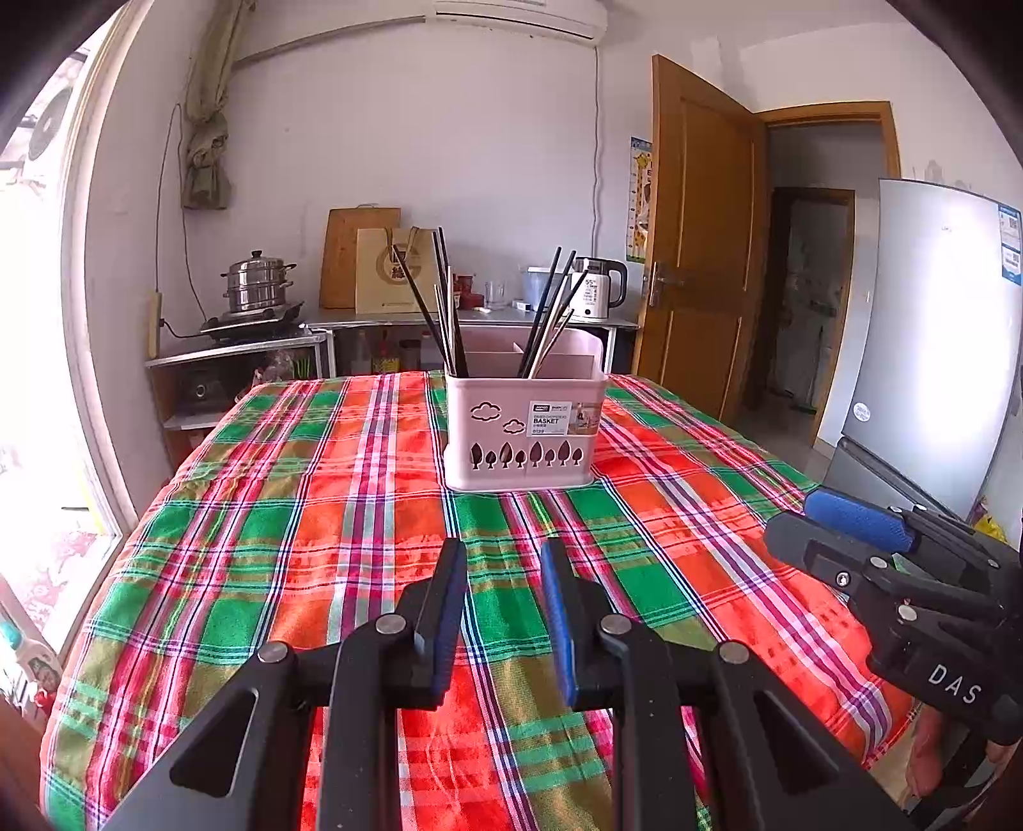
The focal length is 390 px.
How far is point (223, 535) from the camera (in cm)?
26.9
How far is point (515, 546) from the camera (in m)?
0.302
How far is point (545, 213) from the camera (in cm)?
155.3
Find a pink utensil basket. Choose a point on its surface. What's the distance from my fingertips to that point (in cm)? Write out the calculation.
Where the fingertips would meet: at (506, 550), depth ≈ 13.1 cm
Pink utensil basket: at (516, 434), depth ≈ 35.6 cm
Ahead = object depth - fingertip depth = 35.6 - 13.1 = 22.5 cm
Right of the fingertips ≈ 0.9 cm
Down from the fingertips ≈ -4.7 cm
Straight-line distance = √(ahead² + right² + down²) = √(22.5² + 0.9² + (-4.7)²) = 23.0 cm
